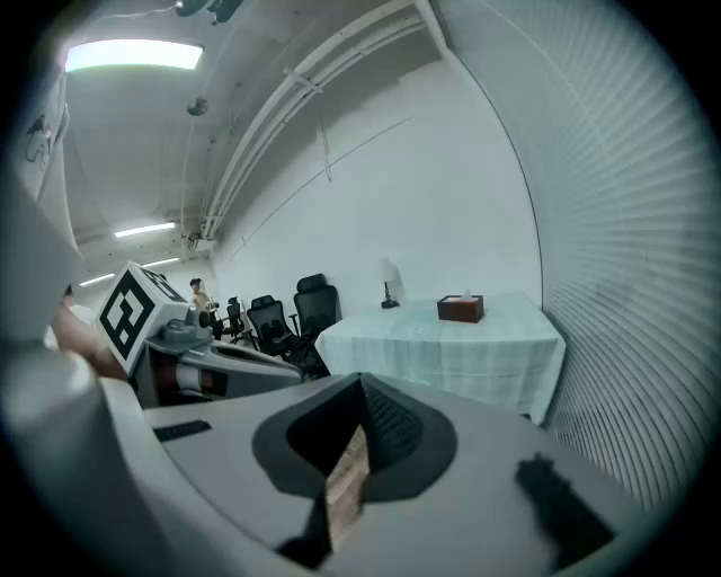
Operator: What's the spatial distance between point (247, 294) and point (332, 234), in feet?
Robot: 9.0
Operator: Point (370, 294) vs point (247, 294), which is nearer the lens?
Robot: point (370, 294)
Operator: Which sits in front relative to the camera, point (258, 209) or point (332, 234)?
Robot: point (332, 234)
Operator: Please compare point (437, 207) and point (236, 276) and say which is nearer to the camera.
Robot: point (437, 207)
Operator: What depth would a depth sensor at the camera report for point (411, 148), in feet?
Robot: 3.3
